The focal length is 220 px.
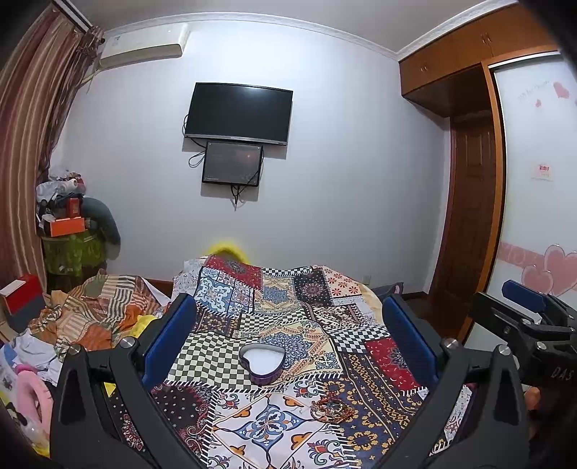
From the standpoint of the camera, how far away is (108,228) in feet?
4.046

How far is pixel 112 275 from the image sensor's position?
0.881m

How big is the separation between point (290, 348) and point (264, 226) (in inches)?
47.56

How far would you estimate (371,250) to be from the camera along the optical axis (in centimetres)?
185.3

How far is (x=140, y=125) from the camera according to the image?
126.6 cm

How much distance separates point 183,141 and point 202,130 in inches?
6.94

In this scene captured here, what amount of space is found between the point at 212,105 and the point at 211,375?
1.556m

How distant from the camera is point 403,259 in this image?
6.407 feet

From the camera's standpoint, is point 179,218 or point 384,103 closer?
point 179,218

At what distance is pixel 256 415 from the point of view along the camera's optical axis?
0.905ft

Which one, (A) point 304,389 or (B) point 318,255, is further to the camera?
(B) point 318,255

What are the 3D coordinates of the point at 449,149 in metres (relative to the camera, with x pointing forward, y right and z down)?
(1.786, 1.707, -0.884)

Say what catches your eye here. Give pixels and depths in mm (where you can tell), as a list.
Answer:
- patchwork bedspread [288, 314]: 649 mm
- television [237, 113]: 1358 mm
- cluttered stand [68, 231]
- purple heart-shaped box [261, 363]: 397 mm

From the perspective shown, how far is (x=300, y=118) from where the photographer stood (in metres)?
1.518

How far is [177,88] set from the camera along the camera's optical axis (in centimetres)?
127.6

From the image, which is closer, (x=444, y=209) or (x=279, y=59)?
(x=279, y=59)

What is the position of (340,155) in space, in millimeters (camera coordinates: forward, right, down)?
(1635, 402, -602)

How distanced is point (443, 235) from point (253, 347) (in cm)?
222.4
